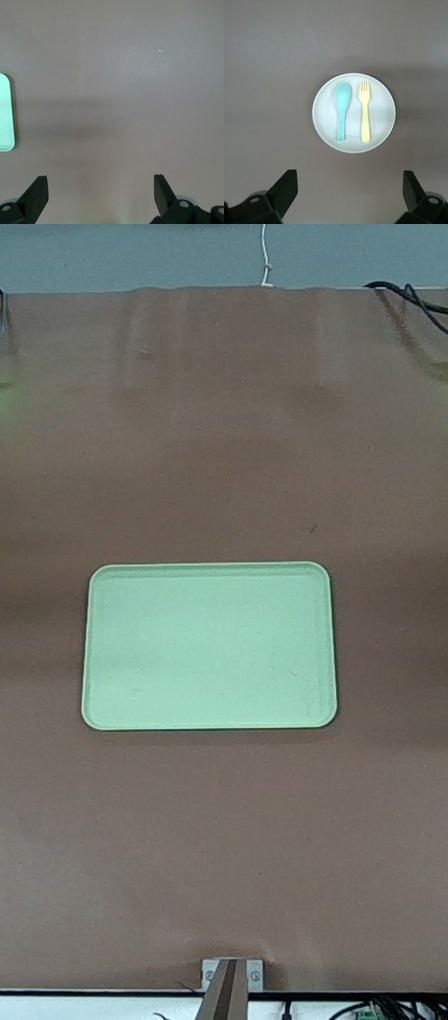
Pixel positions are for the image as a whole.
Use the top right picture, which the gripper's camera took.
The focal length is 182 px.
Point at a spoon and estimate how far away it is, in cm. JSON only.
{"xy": [342, 108], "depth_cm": 43.4}
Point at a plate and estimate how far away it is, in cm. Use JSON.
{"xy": [380, 109], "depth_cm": 45.4}
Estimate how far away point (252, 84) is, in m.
0.428
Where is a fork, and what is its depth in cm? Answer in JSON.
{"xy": [364, 110], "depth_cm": 44.6}
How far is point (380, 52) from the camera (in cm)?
41.7
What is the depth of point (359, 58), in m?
0.420
